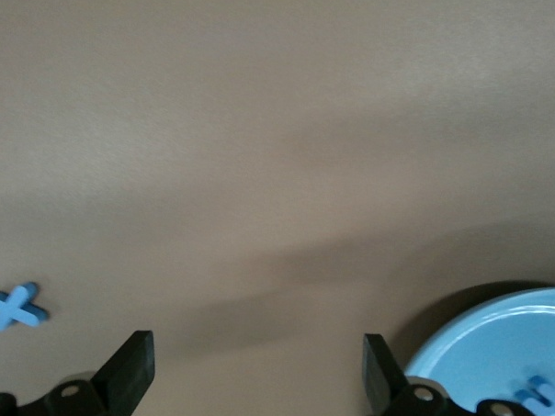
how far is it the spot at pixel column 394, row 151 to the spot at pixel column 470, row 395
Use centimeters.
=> 17.5 centimeters
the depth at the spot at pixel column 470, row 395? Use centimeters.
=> 23.8 centimeters
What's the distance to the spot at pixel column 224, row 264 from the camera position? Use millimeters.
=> 231 millimeters
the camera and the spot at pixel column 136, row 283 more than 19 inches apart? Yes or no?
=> no
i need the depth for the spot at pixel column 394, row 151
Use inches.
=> 8.5 inches
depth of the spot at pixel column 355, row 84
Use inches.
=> 8.2 inches
